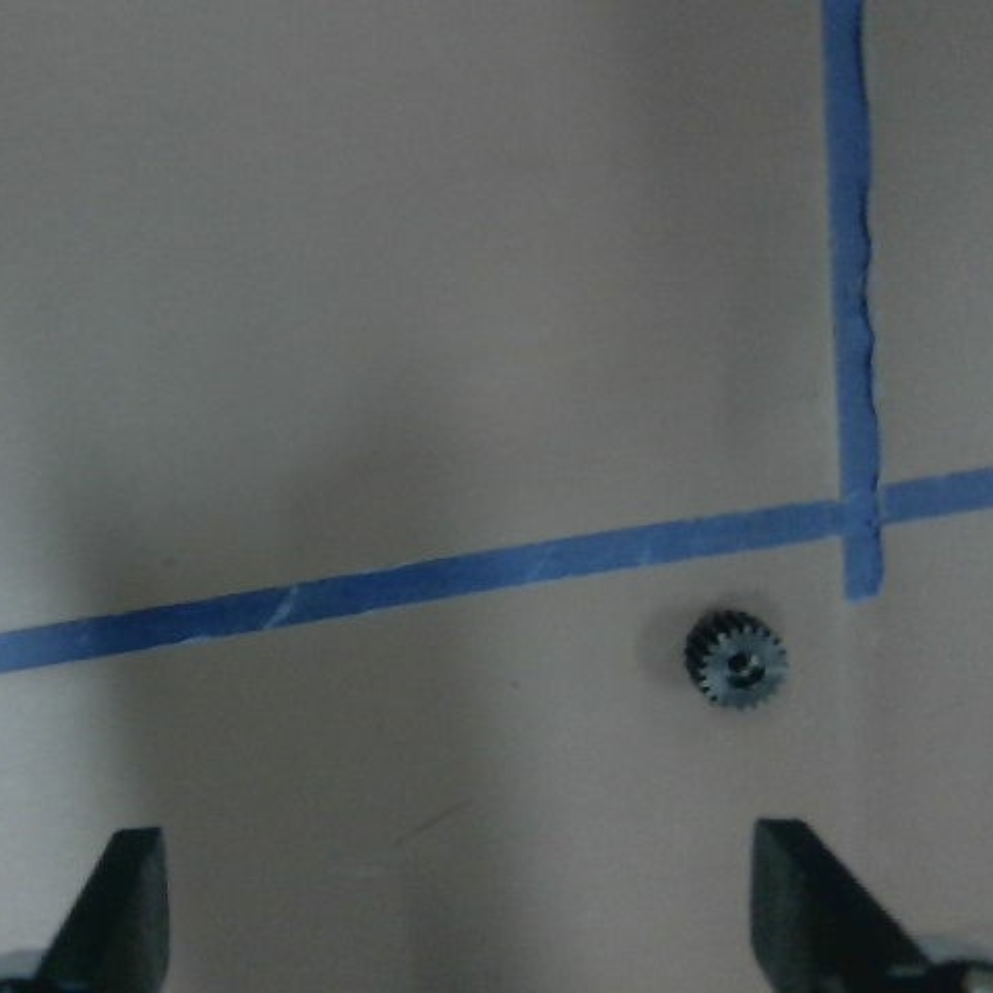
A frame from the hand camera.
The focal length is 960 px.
teleop here, will the gear at pixel (735, 665) fit between the pads at 4 centimetres open?
yes
What depth does the camera see the gear at pixel (735, 665) at, in cm? Say it as you would aloud.
twenty-three centimetres
